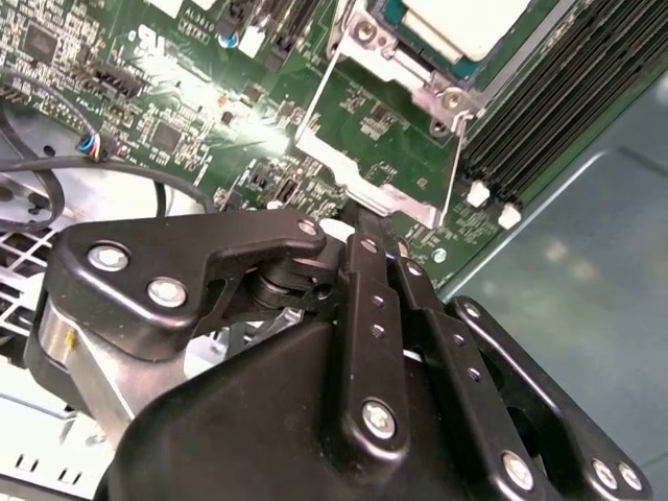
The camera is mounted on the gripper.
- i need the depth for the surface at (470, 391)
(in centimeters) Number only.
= 8
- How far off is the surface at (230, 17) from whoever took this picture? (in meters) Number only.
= 0.15
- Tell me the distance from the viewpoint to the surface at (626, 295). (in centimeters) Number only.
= 14
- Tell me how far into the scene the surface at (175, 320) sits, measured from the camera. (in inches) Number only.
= 3
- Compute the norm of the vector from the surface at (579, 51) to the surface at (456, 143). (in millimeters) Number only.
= 59
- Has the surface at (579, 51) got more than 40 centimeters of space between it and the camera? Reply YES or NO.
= NO
